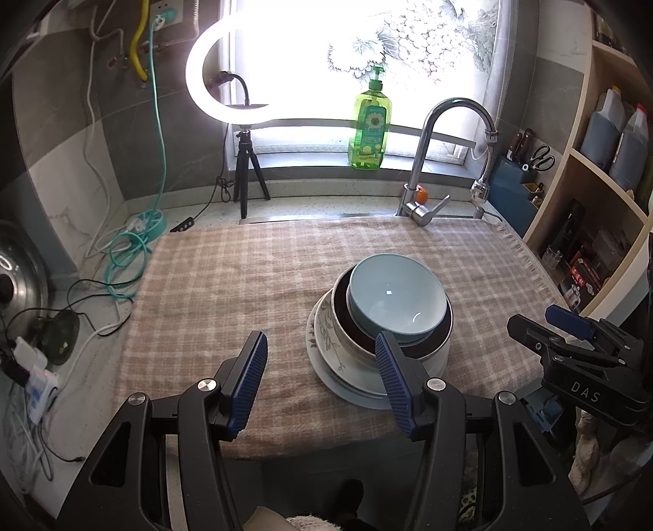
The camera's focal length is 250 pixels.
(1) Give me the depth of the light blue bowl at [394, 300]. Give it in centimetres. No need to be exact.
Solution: Approximately 26 centimetres.
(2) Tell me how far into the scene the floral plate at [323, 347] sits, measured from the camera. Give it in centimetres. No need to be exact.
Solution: It's 28 centimetres away.
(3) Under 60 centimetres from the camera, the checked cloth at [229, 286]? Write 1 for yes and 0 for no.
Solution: 1
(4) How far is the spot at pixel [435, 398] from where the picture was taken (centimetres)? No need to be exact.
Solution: That's 7 centimetres.
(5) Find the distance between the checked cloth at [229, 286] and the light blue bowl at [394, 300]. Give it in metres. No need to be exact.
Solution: Somewhere around 0.27 metres.
